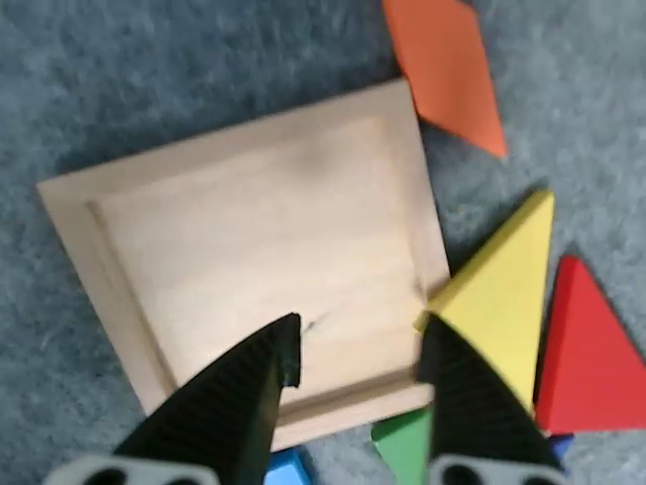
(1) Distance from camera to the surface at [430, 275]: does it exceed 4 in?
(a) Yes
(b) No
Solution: (a) Yes
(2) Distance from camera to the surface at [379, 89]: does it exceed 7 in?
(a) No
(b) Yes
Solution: (a) No
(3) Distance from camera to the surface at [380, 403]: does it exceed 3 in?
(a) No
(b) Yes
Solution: (b) Yes
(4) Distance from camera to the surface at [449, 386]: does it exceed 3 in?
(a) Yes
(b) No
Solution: (a) Yes
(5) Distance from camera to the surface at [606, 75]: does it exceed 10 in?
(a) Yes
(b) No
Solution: (b) No
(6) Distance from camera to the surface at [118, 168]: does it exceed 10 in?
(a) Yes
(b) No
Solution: (b) No
